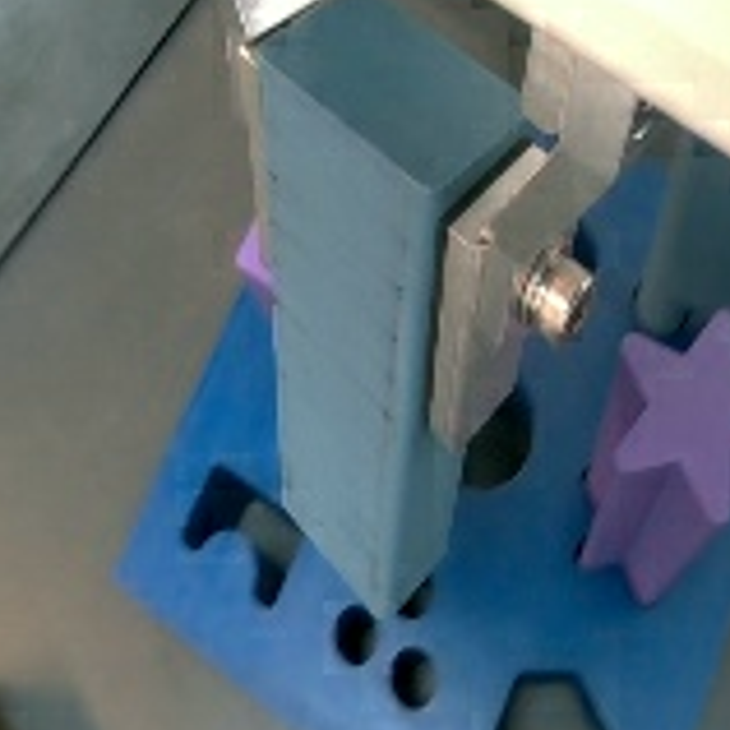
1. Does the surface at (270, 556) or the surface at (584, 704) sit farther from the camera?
the surface at (270, 556)
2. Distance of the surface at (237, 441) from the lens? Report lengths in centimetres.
32 centimetres
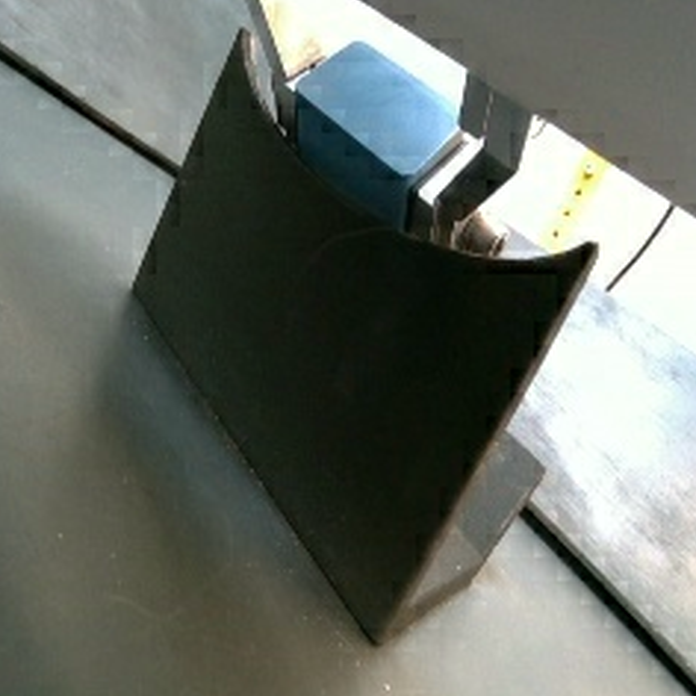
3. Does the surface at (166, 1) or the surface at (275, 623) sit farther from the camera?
the surface at (166, 1)
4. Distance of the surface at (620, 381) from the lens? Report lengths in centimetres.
35 centimetres
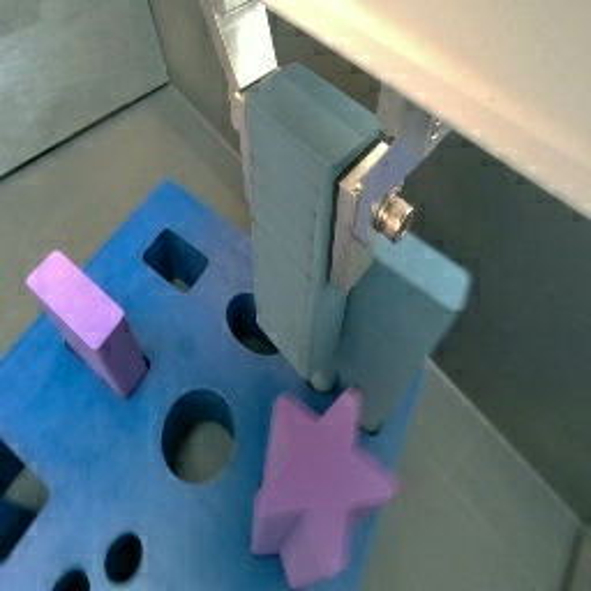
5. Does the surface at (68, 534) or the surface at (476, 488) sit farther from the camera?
the surface at (476, 488)
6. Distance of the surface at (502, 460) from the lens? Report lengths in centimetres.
28 centimetres
